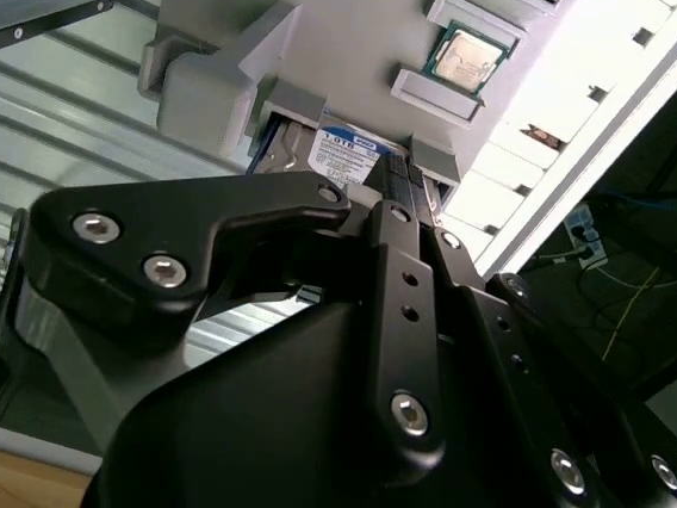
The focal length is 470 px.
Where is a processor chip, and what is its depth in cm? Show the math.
Pixel: (469, 60)
Opposite edges: (441, 47), (492, 72)
Size in pixels = sqrt((492 - 441)**2 + (72 - 47)**2) = 57 px
True size ~ 3.4 cm
Distance = focal length * true size / size in pixels = 470 * 3.4 / 57 = 28.0 cm
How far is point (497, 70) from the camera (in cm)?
28.6
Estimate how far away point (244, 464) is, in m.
0.056
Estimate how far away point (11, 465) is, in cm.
87.0
